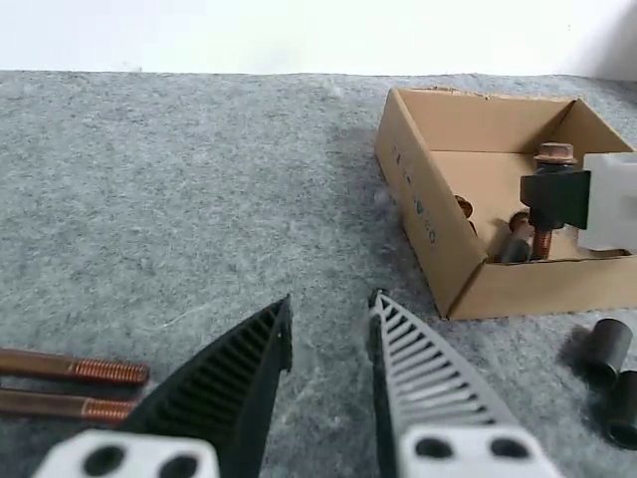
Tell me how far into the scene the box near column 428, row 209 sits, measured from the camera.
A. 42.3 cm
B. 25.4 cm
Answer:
B.
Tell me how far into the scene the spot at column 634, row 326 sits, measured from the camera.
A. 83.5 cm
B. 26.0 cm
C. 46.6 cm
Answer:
B.
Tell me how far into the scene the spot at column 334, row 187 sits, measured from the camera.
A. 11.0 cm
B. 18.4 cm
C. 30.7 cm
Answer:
C.
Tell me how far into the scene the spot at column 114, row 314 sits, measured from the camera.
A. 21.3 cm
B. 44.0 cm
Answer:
A.
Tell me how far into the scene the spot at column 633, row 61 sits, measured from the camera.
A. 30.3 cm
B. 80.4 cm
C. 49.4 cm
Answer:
C.
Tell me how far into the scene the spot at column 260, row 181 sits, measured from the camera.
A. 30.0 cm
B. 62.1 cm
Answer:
A.
